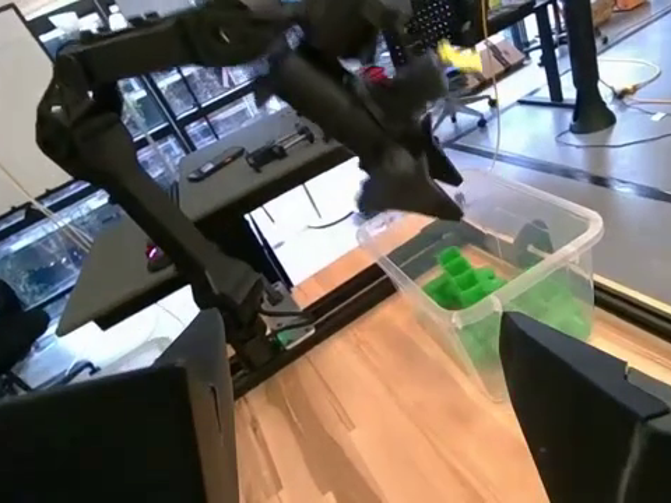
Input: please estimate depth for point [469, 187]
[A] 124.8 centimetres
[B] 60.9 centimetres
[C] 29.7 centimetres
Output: B
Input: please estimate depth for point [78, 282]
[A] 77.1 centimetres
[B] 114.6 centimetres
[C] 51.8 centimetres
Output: B
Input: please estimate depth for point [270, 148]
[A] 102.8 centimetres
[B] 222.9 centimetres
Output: A
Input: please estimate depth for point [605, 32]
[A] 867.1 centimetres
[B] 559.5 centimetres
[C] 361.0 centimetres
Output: C
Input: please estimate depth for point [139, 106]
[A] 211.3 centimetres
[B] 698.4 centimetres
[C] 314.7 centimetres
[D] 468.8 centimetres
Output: C
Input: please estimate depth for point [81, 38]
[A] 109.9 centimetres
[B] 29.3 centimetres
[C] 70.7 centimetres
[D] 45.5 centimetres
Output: D
